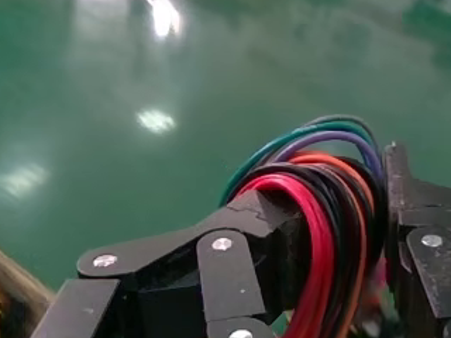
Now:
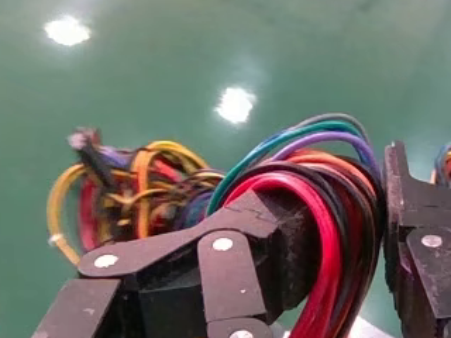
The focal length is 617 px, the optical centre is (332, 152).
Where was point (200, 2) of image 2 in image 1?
[287, 94]
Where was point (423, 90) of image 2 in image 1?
out of view
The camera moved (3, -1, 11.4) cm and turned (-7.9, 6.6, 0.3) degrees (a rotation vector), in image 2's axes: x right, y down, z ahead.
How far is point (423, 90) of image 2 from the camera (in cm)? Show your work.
Match in image 1: out of view, so can't triangulate
Depth ≈ 285.2 cm
